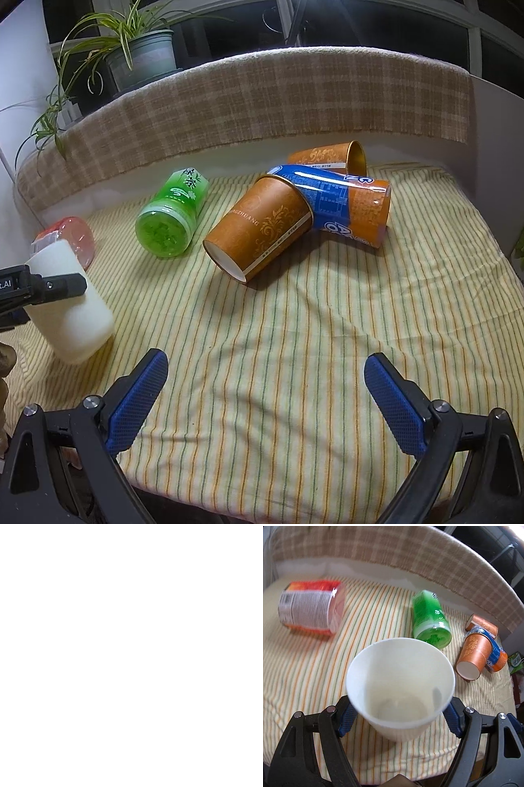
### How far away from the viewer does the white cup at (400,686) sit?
approx. 5.3 inches

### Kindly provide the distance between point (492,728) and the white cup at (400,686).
approx. 4.0 inches

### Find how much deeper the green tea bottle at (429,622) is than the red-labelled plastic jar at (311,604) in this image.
approx. 2.3 inches

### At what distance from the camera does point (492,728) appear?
approx. 2.1 inches

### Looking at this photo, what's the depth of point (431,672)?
approx. 4.1 inches

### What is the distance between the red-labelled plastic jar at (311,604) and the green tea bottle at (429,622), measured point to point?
approx. 6.7 inches

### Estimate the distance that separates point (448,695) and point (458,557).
approx. 11.6 inches

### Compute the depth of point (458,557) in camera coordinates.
approx. 7.2 inches

